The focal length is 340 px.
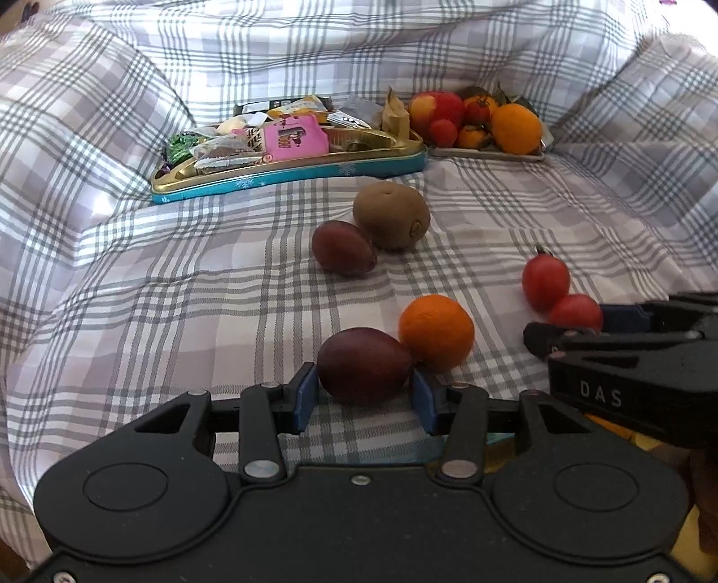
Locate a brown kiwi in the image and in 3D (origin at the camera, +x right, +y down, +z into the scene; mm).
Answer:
(391, 215), at (20, -51, 221)

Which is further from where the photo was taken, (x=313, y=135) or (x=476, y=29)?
(x=476, y=29)

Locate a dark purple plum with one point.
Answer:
[365,366]

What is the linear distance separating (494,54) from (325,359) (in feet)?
1.680

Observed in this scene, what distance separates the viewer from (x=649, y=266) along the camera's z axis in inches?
9.29

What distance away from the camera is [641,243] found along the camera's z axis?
9.96 inches

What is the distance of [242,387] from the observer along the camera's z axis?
0.162m

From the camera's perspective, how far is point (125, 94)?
302mm

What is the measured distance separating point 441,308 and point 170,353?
156 mm

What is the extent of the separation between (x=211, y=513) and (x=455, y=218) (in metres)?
0.276

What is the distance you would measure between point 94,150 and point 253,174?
0.204 m

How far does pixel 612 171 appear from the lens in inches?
14.02

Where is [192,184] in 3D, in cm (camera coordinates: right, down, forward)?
(-16.7, -10.7, 28.8)

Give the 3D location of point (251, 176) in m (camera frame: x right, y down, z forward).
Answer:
(-0.106, -0.111, 0.295)

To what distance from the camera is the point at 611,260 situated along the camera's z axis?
0.235 meters

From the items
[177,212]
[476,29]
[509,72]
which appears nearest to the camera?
[177,212]

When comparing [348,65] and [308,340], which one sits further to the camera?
[348,65]

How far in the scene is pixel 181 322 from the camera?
0.191 meters

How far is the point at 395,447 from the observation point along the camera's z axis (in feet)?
0.459

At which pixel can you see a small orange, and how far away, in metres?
[436,332], 0.154 metres
